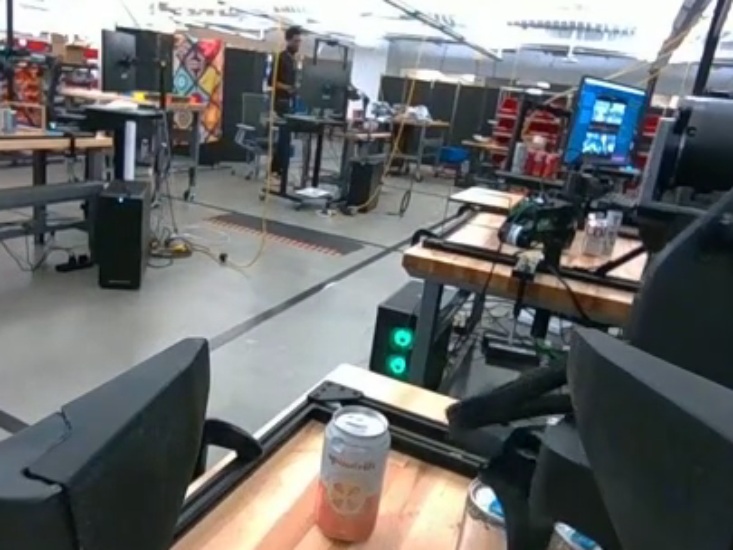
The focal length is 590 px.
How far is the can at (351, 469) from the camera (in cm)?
59.0
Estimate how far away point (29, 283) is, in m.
3.53
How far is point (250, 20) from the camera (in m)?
6.02
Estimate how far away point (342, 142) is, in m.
6.34
